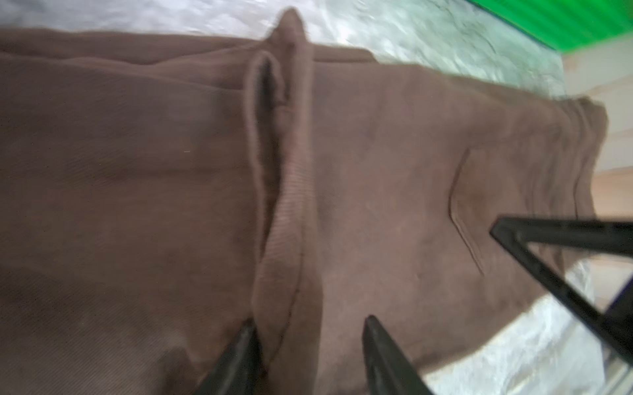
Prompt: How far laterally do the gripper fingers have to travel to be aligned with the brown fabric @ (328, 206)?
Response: Right by 0.6 in.

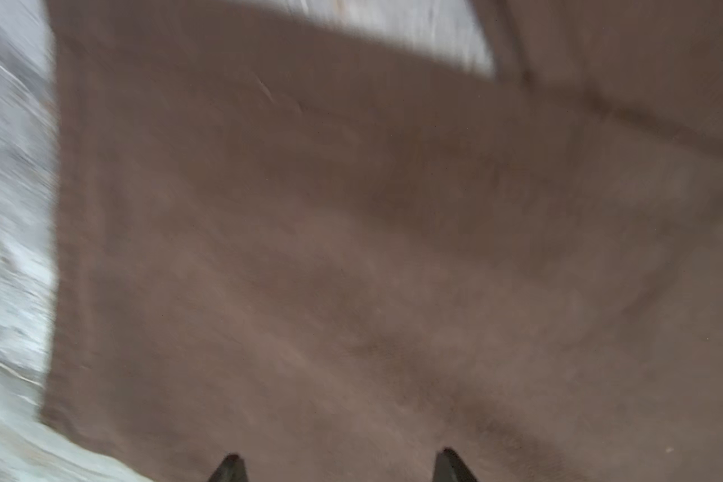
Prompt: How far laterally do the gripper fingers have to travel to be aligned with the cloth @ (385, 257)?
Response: Right by 0.8 in.

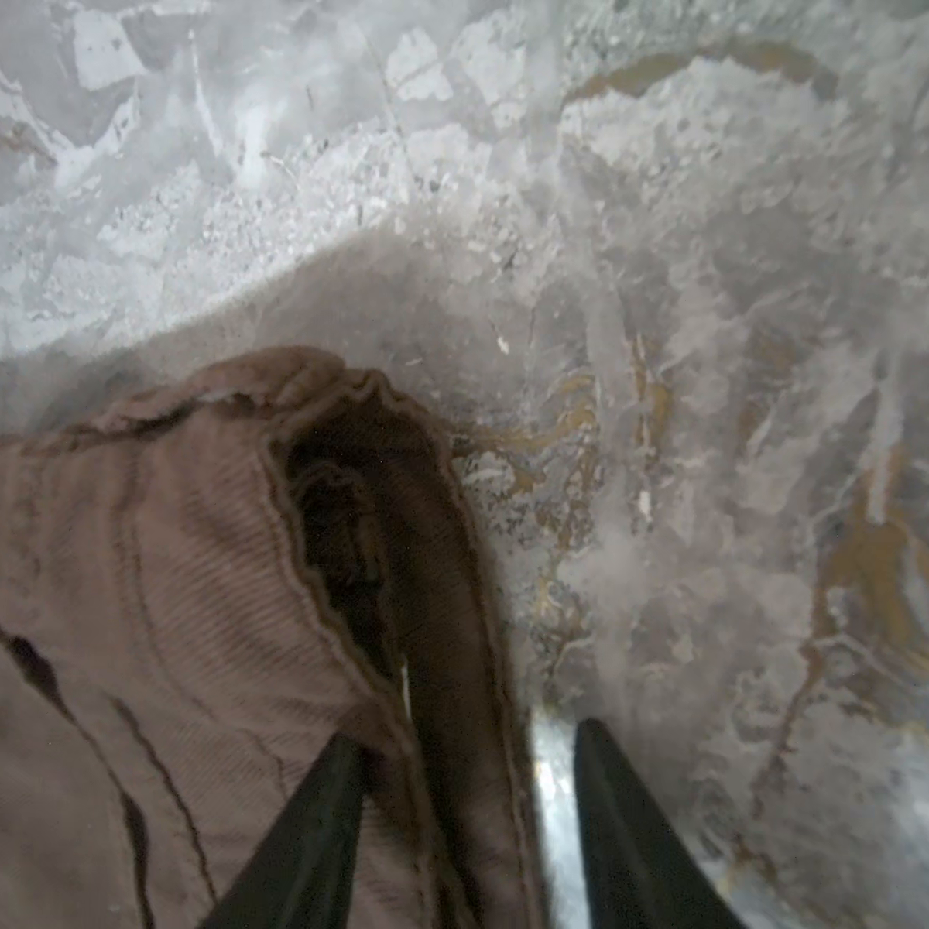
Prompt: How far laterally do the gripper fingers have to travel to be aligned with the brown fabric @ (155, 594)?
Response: Left by 2.1 in.

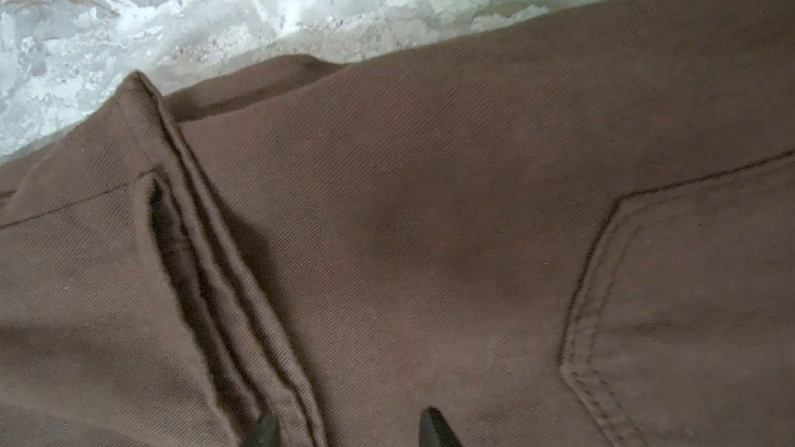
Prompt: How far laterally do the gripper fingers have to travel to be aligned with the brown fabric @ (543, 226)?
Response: Right by 2.8 in.

